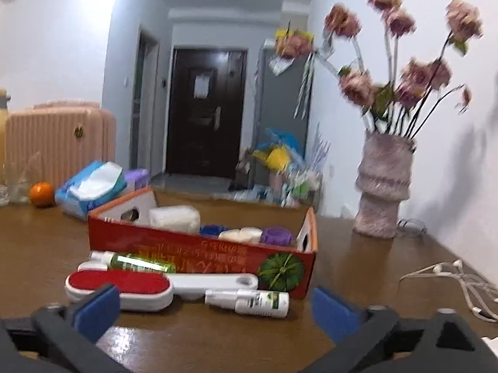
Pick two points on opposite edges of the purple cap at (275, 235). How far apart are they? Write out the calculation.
True size ≈ 5.6 cm
Endpoints: (261, 234), (292, 238)
Size in pixels = √((292 - 261)² + (238 - 234)²) = 31 px
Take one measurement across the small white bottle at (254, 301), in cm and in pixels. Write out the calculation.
True size ≈ 9.8 cm
Endpoints: (205, 297), (289, 305)
Size in pixels = √((289 - 205)² + (305 - 297)²) = 84 px
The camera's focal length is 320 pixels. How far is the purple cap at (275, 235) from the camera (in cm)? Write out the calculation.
Distance from the camera = focal length × true size / size in pixels = 320 × 5.6 / 31 = 57.8 cm
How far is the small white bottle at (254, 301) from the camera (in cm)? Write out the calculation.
Distance from the camera = focal length × true size / size in pixels = 320 × 9.8 / 84 = 37.3 cm
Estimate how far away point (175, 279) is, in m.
0.384
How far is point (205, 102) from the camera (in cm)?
480.1
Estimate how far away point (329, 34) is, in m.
2.061
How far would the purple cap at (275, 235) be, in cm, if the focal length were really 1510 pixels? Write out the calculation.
Distance from the camera = focal length × true size / size in pixels = 1510 × 5.6 / 31 = 272.8 cm
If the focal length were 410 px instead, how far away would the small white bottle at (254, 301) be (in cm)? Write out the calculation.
Distance from the camera = focal length × true size / size in pixels = 410 × 9.8 / 84 = 47.8 cm
